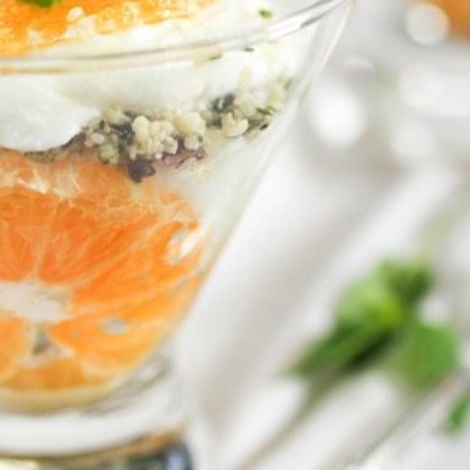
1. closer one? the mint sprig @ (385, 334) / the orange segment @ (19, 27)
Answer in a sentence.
From the camera's viewpoint, the closer of the mint sprig @ (385, 334) and the orange segment @ (19, 27) is the orange segment.
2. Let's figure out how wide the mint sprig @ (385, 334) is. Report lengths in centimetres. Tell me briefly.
Measured across, the mint sprig @ (385, 334) comes to 2.5 centimetres.
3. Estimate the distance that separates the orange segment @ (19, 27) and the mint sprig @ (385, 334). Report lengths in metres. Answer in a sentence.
A string stretched from the orange segment @ (19, 27) to the mint sprig @ (385, 334) would measure 0.105 metres.
